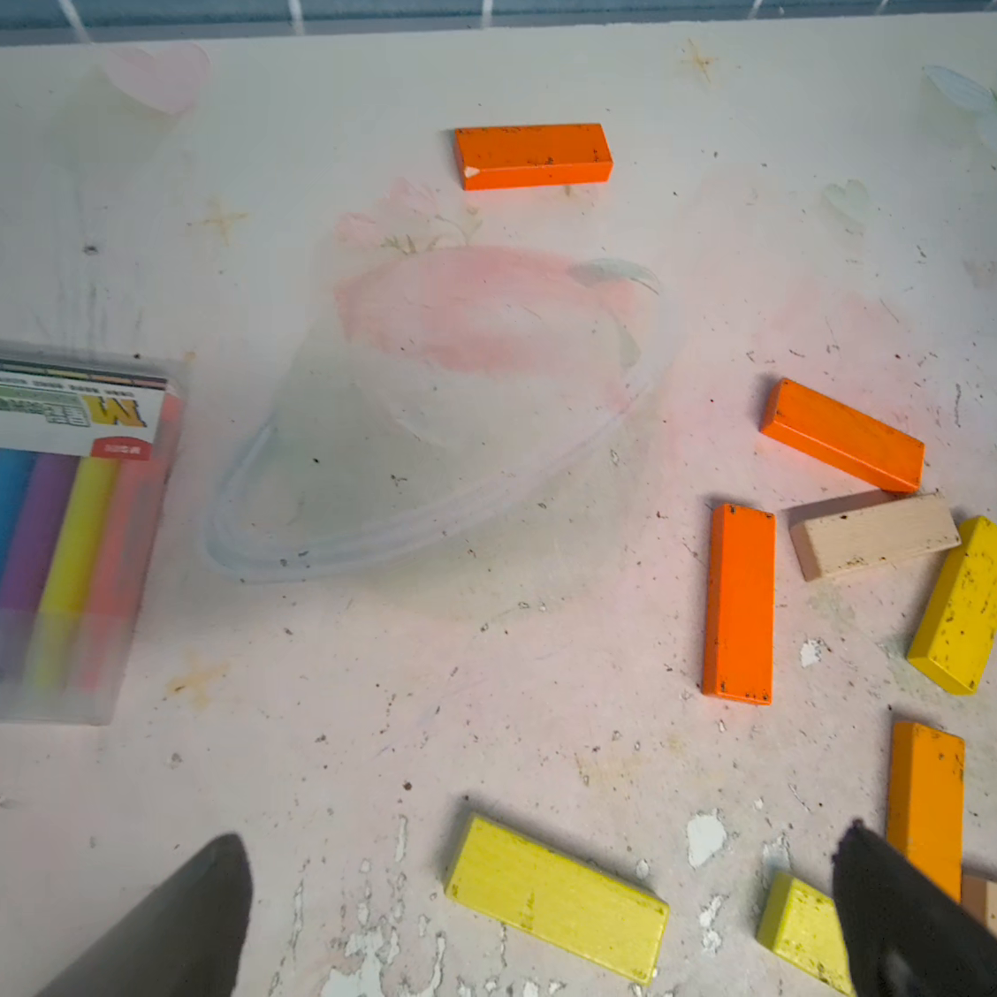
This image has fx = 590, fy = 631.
Prompt: Quick one: in the hand's frame, is the yellow block at (515, 880) up or down from the tool line, and how far in metres? Positive means down.
Response: 0.147

Prompt: What's the left-right separation from the fingertips to the yellow block at (515, 880) in metres? Count right as positive.
Response: -0.011

Prompt: The orange block at (816, 424) within 0.2 m of the fingers' ends?
Response: No

Prompt: How far does the hand have to reach forward to get level with the yellow block at (515, 880) in metres?
Response: 0.085

